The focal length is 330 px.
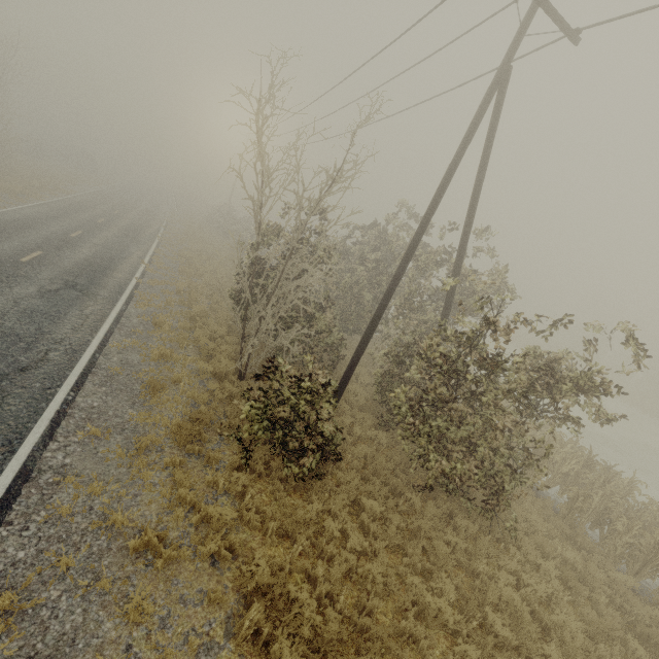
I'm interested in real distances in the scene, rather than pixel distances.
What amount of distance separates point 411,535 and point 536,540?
3.65 metres

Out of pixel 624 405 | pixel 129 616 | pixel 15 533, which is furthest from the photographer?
pixel 624 405

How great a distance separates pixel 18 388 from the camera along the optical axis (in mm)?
6996

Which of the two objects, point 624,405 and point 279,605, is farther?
point 624,405

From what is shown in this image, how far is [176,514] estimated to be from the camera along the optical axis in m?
5.82

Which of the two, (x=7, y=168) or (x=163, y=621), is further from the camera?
(x=7, y=168)

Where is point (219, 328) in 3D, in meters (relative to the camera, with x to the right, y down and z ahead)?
(-4.34, -0.02, 13.03)

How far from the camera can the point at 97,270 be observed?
14.6m

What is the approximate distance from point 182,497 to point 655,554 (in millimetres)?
11668

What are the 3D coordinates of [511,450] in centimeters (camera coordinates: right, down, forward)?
(434, 289, 787)

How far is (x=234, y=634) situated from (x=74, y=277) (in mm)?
13658

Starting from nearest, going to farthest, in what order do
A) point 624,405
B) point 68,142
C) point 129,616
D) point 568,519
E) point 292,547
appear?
point 129,616, point 292,547, point 568,519, point 624,405, point 68,142

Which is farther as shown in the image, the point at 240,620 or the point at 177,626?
the point at 240,620

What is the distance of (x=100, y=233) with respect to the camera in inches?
795

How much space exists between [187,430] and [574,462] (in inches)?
496

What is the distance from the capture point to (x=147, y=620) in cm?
444

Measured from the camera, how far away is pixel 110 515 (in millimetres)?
5512

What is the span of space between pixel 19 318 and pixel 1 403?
12.8 feet

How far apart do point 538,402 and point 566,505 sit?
4715mm
